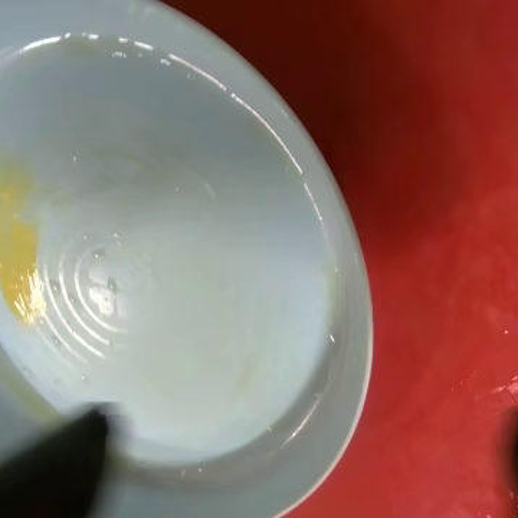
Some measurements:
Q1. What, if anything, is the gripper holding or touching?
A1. The gripper does not appear to be holding anything, though its dark, blurry tip overlaps the edge of the bowl in view.

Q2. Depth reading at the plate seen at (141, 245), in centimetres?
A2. roughly 15.5 centimetres

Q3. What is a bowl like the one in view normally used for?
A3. It is normally used for holding food or liquid.

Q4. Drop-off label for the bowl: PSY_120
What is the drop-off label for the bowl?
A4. The drop-off label for the bowl is PSY_120.

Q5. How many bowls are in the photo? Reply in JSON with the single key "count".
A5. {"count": 1}

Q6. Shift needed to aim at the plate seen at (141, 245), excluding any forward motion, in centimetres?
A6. 5.5 centimetres left and 1.0 centimetres up

